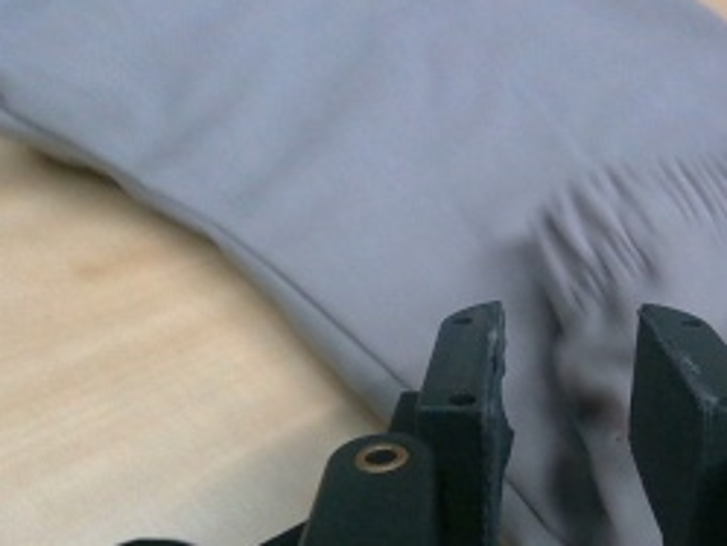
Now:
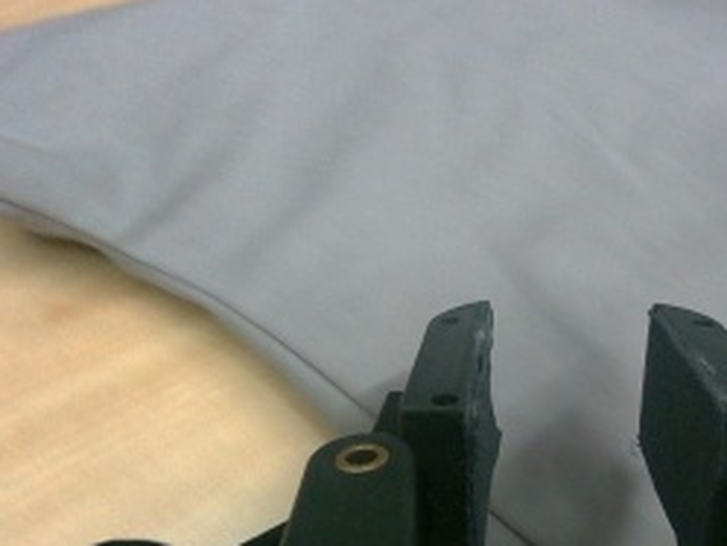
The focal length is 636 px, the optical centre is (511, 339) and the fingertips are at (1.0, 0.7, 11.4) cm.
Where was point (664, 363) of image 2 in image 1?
[650, 362]
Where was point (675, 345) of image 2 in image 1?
[662, 345]
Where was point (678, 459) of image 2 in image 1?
[664, 457]
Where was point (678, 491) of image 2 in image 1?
[664, 489]
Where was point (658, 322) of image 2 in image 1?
[646, 322]
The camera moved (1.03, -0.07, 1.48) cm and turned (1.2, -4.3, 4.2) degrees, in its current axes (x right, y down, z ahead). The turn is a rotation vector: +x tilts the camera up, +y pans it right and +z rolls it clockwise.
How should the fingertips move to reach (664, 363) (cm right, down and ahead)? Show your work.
Match in image 1: (650, 362)
Lens distortion: small
Corrected for the turn = (650, 362) rotated by (-1.2, 4.3, -4.2) degrees = (703, 364)
Shift in x = 703 - 664 = 39 px
Pixels from centre = 703 - 511 = 192 px
Depth = (focal length · move right - pixels from centre · move ahead) / shift = (636 · 1.03 - 192 · 1.48) / 39 = (655.08 - 284.16) / 39 = 370.92 / 39 = 9.5 cm
Right of the camera = (x - centre x) · depth / focal length = (664 - 511) · 9.5 / 636 = 2.3 cm
Down from the camera = (y - centre y) · depth / focal length = (363 - 339) · 9.5 / 636 = 0.4 cm
Offset = (right, down, depth) - fingertips = (2.3, 0.4, 9.5) - (1.0, 0.7, 11.4) = (1.3, -0.3, -1.9) cm
Would closing now pinch that exact spot? yes
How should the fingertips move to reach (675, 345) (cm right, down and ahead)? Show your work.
Match in image 1: (662, 345)
Lens distortion: small
Corrected for the turn = (662, 345) rotated by (-1.2, 4.3, -4.2) degrees = (714, 345)
Shift in x = 714 - 675 = 39 px
Pixels from centre = 714 - 511 = 203 px
Depth = (focal length · move right - pixels from centre · move ahead) / shift = (636 · 1.03 - 203 · 1.48) / 39 = (655.08 - 300.44) / 39 = 354.64 / 39 = 9.1 cm
Right of the camera = (x - centre x) · depth / focal length = (675 - 511) · 9.1 / 636 = 2.3 cm
Down from the camera = (y - centre y) · depth / focal length = (345 - 339) · 9.1 / 636 = 0.1 cm
Offset = (right, down, depth) - fingertips = (2.3, 0.1, 9.1) - (1.0, 0.7, 11.4) = (1.3, -0.6, -2.3) cm
Would closing now pinch that exact spot? maybe
